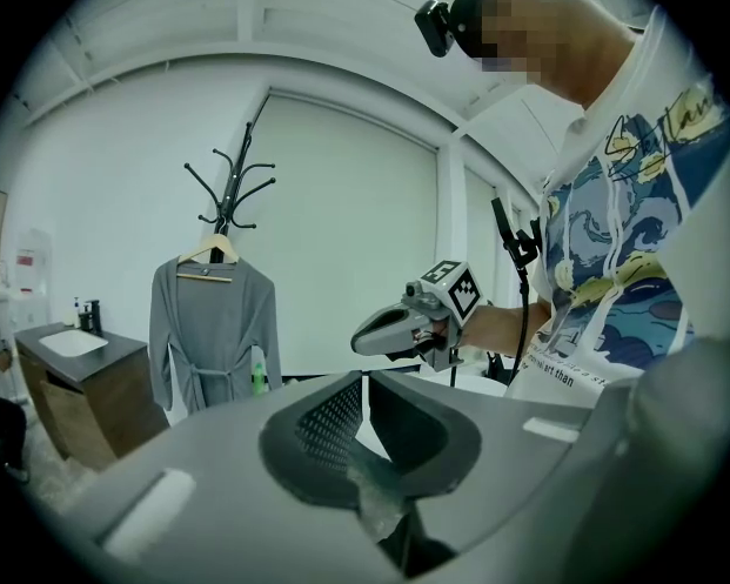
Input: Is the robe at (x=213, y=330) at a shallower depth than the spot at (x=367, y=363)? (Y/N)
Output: Y
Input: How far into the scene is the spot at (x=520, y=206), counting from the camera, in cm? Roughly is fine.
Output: 190
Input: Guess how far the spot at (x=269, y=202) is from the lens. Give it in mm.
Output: 886
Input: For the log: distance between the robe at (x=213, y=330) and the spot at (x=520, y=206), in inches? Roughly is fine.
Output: 132
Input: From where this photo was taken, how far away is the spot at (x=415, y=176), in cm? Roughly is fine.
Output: 128
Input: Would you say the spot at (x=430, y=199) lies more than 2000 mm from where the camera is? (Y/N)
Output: N
